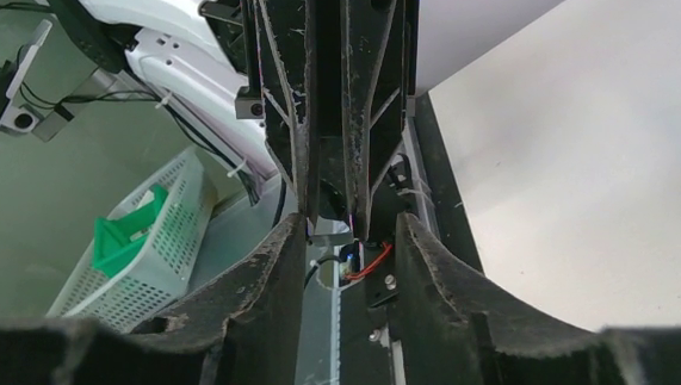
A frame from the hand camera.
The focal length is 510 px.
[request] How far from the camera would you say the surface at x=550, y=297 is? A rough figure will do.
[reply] 39 cm
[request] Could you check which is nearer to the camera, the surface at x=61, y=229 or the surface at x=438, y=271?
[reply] The surface at x=438, y=271
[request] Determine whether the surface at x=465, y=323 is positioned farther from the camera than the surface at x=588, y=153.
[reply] No
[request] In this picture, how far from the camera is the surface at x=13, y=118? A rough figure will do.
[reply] 82 cm
